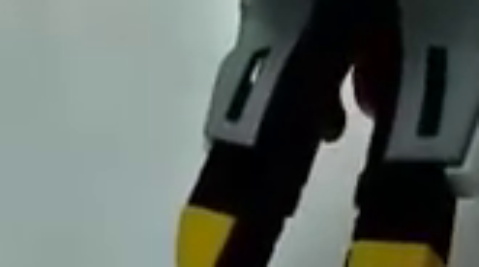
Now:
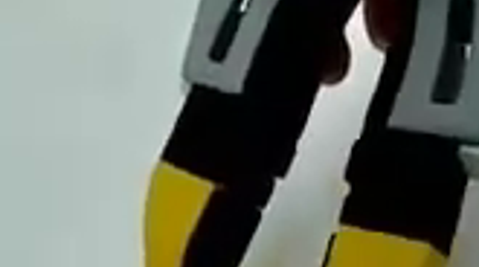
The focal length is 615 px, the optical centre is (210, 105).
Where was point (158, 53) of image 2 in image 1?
[176, 152]
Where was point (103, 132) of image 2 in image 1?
[132, 230]
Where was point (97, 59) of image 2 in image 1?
[120, 159]
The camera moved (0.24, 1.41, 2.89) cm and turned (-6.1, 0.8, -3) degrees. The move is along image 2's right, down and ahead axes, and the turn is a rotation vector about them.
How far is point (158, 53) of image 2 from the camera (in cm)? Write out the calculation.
Same point in image 1: (176, 152)
Lens distortion: small
Without the rotation = (176, 152) rotated by (6.1, -0.8, 3) degrees = (167, 84)
Disparity in y = 84 − 53 = 31 px
Pixels from centre = 84 − 105 = -21 px
Depth = (focal length × move down − pixels from centre × move ahead) ÷ disparity = (615 × 1.41 − (-21) × 2.89) ÷ 31 = (867.15 − (-60.69)) ÷ 31 = 927.84 ÷ 31 = 29.9 cm
